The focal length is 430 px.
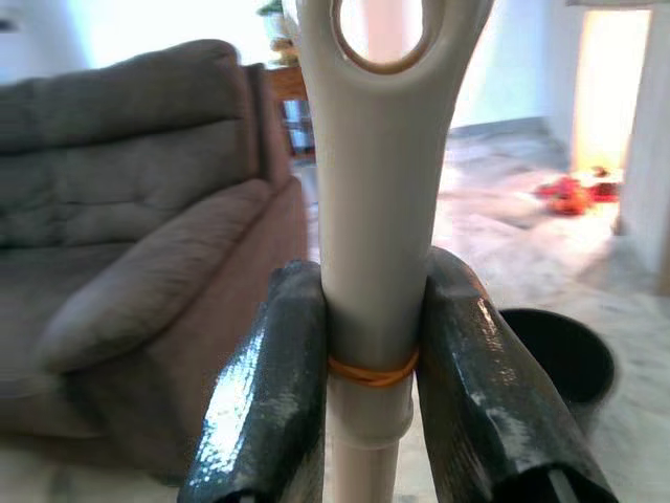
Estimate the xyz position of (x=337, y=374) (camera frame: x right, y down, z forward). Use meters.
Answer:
(0.000, 0.025, 0.087)

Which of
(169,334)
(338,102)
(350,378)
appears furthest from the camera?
(169,334)

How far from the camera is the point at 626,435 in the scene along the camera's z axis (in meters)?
0.883

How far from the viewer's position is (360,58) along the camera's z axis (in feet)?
0.207

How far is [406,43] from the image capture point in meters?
0.063

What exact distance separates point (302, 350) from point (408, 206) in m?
0.027

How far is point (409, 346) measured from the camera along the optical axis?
0.084 meters

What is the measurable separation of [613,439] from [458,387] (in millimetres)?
1057

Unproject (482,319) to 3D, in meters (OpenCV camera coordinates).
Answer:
(0.023, 0.011, 0.068)

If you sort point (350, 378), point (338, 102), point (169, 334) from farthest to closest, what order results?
point (169, 334) → point (350, 378) → point (338, 102)

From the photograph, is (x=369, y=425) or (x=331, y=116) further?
(x=369, y=425)

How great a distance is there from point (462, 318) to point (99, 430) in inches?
41.30

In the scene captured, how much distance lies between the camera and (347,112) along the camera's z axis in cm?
6.0

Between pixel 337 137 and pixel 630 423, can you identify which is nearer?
pixel 337 137

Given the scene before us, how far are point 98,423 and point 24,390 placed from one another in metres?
0.158

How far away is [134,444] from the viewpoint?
2.979 ft

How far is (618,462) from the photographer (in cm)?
83.5

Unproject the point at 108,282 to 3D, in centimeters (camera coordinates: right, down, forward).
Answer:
(-44.9, 6.4, 84.1)

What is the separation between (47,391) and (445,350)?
1015 mm

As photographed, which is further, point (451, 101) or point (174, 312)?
point (174, 312)

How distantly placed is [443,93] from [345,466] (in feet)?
0.309

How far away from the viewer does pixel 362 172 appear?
2.51 inches

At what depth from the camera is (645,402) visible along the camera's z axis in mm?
941
